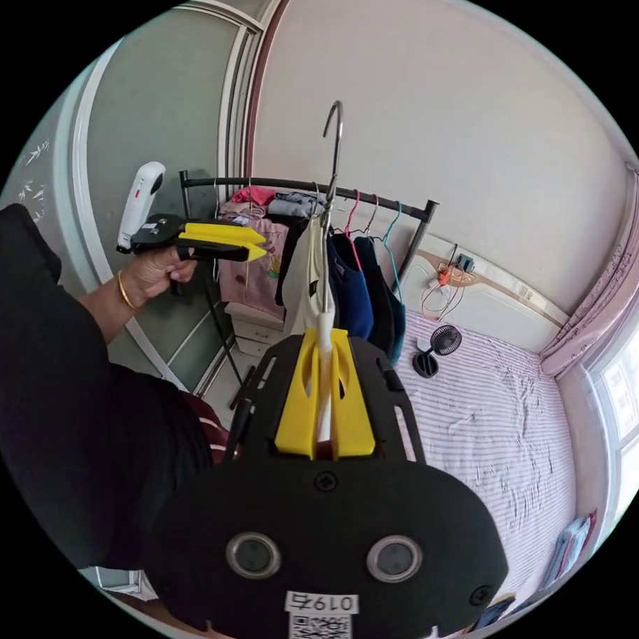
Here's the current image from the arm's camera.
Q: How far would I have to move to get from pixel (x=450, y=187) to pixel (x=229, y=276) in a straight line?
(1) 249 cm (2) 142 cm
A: 2
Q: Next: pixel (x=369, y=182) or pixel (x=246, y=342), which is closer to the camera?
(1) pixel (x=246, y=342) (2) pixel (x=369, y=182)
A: 2
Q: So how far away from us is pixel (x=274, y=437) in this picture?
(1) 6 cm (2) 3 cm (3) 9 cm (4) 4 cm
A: 1
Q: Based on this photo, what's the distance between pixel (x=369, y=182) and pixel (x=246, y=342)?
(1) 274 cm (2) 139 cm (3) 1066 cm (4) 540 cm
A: 2
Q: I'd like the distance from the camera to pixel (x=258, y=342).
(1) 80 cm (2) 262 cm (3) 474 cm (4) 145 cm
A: 4
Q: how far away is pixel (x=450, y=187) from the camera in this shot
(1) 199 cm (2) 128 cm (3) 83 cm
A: 3
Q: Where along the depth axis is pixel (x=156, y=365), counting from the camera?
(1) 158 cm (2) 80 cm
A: 2
